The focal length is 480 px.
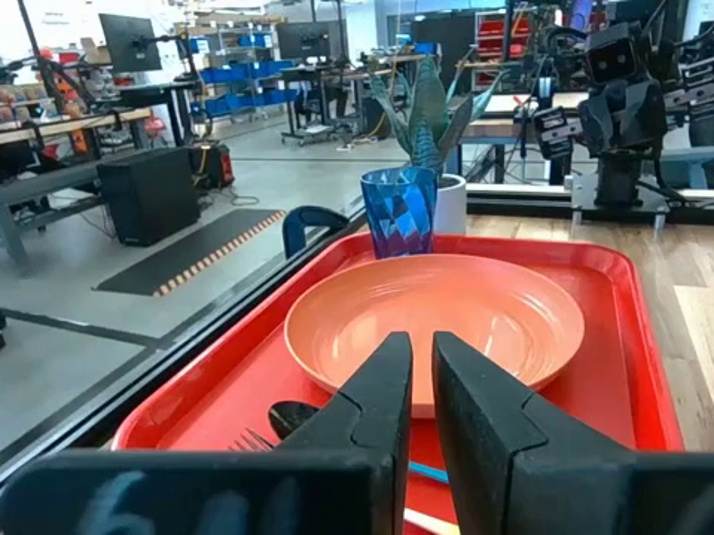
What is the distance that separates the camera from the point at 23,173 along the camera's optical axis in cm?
344.8

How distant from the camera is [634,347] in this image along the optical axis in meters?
0.376

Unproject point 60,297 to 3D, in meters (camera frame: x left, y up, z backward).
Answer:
(1.730, -0.179, -2.893)

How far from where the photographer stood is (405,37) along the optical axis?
426.2 centimetres

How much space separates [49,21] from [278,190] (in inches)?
82.47

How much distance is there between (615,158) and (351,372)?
50.6cm

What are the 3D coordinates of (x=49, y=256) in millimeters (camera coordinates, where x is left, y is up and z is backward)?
(2222, 80, -3595)

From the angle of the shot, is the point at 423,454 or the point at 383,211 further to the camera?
the point at 383,211

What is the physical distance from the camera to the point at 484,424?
69mm

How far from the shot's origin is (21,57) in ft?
11.723

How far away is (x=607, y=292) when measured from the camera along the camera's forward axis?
1.590ft

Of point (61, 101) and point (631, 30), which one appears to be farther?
point (61, 101)

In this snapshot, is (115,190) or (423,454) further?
(115,190)

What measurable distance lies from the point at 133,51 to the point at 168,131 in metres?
0.782

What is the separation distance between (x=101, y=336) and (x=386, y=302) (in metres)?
2.343

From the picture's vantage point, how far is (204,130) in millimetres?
5296

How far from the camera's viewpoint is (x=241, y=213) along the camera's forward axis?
419.0cm
